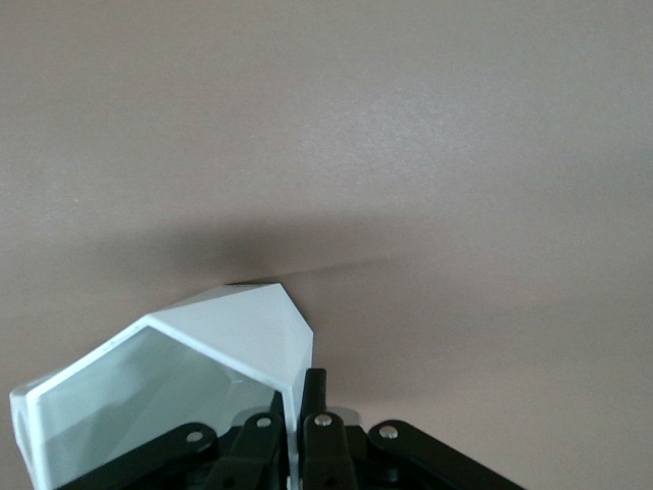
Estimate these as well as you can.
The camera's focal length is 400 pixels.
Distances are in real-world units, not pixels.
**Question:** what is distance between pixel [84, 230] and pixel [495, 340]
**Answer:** That's roughly 8.5 inches.

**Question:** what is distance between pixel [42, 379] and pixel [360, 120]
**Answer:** That's roughly 8.3 inches.

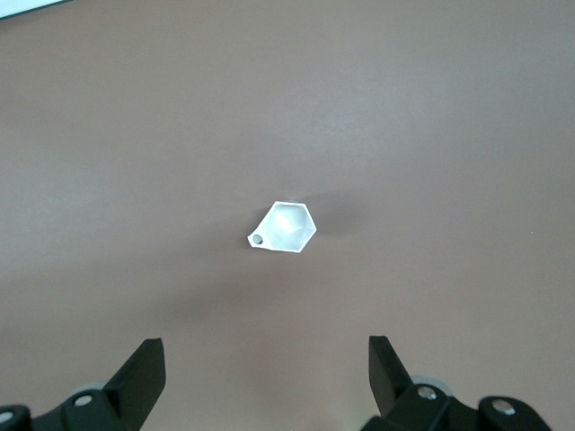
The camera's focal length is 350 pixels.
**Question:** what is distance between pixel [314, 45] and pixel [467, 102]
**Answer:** That's roughly 10.8 inches.

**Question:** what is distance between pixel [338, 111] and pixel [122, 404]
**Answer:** That's roughly 21.9 inches.

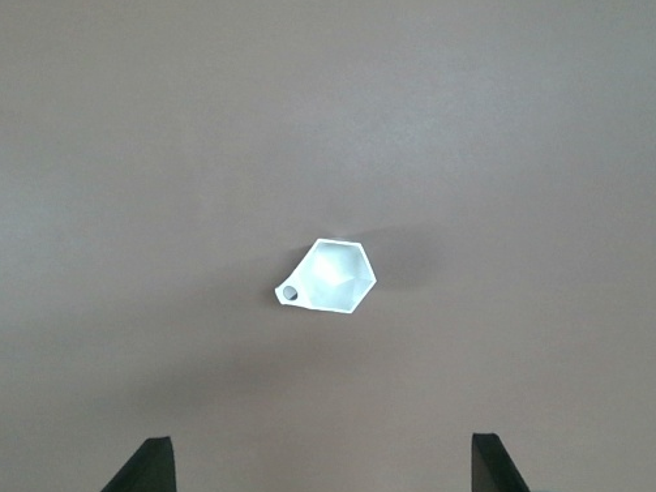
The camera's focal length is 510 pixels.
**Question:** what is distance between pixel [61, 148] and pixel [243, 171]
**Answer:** That's roughly 8.6 inches.

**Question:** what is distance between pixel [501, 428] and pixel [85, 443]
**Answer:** That's roughly 21.8 inches.

